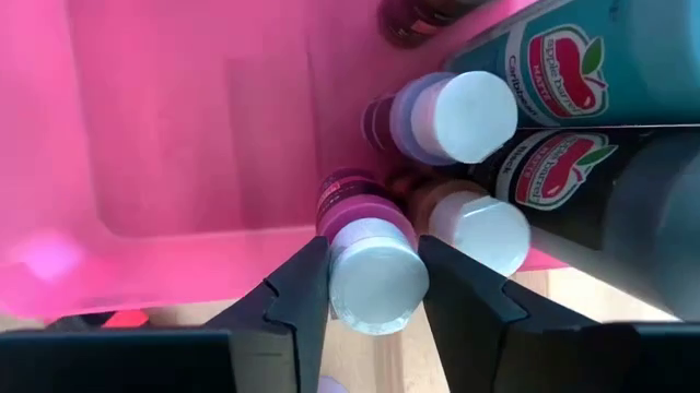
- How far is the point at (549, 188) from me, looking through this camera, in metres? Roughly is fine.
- About 0.11 m.
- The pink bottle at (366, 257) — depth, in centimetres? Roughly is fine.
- About 9 cm.
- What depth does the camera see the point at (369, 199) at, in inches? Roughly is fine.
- About 5 in.
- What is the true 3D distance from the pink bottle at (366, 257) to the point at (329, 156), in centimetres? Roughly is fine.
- About 12 cm.
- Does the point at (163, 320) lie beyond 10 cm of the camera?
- Yes.
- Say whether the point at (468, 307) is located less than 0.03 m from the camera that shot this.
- No.
